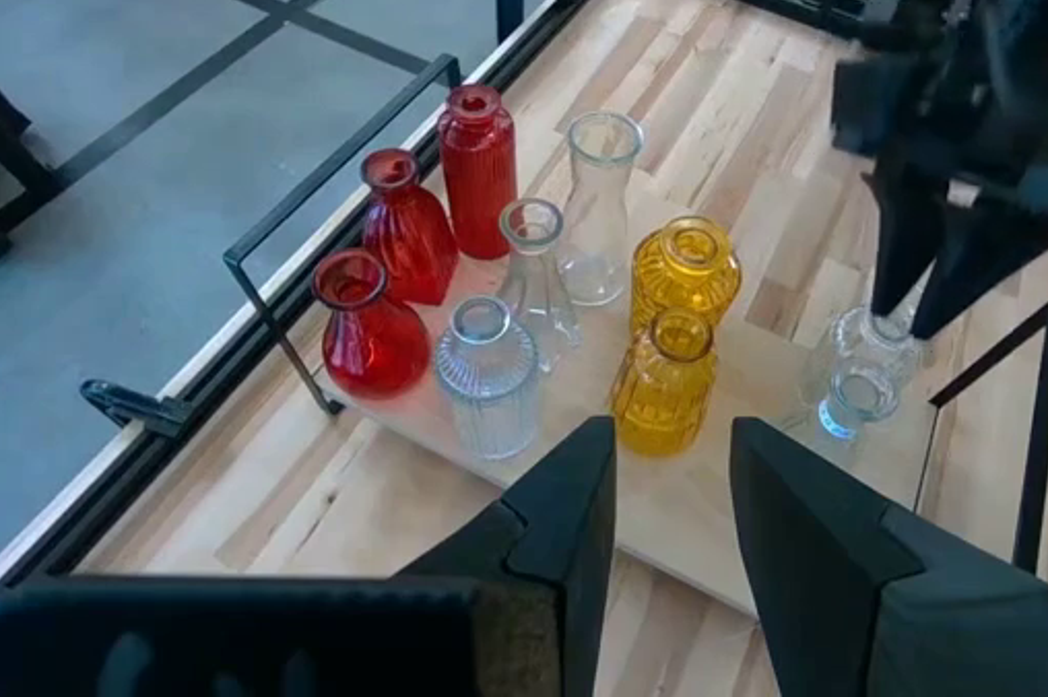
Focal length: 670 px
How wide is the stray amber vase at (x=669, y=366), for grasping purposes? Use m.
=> 0.06
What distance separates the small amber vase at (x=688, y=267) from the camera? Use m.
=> 0.41
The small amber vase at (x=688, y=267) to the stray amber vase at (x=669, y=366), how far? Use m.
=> 0.07
